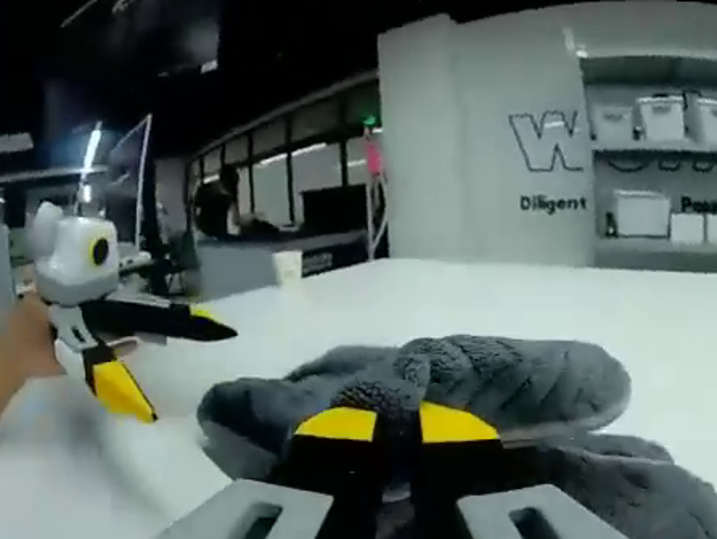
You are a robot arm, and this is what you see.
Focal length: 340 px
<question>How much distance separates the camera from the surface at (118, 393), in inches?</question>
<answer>Roughly 6.0 inches.</answer>
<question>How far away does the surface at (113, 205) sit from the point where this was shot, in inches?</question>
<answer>It's 24.0 inches away.</answer>
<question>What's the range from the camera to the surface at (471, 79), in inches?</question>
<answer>Close to 92.2 inches.</answer>
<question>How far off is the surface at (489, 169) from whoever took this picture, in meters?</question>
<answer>Close to 2.435 meters.</answer>
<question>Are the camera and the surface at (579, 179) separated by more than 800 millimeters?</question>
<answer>Yes.</answer>
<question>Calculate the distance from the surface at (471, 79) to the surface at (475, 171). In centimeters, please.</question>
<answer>My estimate is 78.1 centimeters.</answer>
